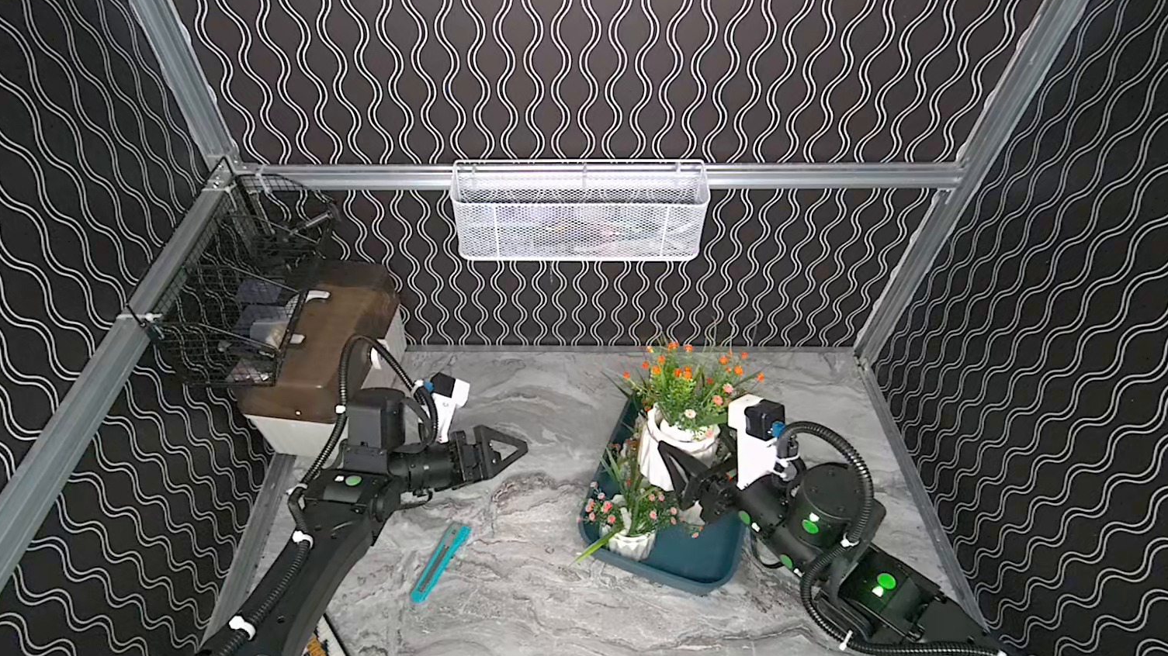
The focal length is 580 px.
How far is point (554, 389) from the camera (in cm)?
116.5
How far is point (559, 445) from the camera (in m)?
1.073
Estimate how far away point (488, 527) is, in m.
0.968
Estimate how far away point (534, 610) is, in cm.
88.2
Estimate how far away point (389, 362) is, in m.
0.710
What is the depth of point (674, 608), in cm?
88.8
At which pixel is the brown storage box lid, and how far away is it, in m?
(320, 373), 0.926 m
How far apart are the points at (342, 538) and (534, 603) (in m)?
0.428
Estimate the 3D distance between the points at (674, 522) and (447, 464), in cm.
32.9
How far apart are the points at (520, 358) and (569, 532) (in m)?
0.410
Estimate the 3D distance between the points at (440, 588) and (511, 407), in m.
0.375
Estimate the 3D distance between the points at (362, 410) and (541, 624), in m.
0.446
